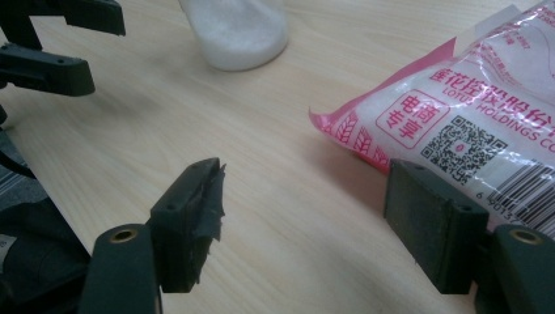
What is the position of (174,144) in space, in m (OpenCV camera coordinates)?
(-0.070, -0.009, 0.197)

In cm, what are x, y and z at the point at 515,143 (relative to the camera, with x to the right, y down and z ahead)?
(8.4, -0.5, 9.9)

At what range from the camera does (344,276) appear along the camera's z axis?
0.420ft

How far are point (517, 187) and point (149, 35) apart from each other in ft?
1.097

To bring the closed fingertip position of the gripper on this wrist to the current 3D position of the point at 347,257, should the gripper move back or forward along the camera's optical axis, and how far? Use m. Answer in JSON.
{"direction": "forward", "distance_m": 0.021}

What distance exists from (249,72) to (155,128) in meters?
0.086

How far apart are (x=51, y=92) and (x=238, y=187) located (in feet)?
0.389

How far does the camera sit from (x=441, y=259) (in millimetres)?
66

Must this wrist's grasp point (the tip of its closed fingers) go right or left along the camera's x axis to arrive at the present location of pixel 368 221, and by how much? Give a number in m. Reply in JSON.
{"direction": "right", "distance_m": 0.037}

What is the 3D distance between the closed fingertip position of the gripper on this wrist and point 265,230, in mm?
49

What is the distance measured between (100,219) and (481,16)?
1.041 feet

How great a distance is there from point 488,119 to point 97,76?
1.015ft

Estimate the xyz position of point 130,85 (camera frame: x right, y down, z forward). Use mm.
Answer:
(-130, -65, 252)

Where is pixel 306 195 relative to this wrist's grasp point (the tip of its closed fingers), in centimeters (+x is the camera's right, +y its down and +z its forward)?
(0.8, 1.2, 4.4)

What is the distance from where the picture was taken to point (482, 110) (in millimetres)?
108

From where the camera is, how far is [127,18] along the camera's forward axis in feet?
1.120

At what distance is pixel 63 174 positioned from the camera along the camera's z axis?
0.199 meters

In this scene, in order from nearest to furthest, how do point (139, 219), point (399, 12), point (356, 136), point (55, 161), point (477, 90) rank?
point (477, 90) → point (356, 136) → point (139, 219) → point (55, 161) → point (399, 12)

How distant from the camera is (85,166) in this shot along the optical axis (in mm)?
200

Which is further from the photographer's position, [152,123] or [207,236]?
[152,123]

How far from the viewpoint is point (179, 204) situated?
0.067 m

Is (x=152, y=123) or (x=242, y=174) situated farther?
(x=152, y=123)

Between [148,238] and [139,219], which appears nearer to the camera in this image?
[148,238]

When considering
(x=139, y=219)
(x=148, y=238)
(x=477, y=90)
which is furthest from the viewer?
(x=139, y=219)

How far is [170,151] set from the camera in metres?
0.194

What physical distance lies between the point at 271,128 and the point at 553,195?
139mm

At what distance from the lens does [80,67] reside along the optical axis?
0.502 ft
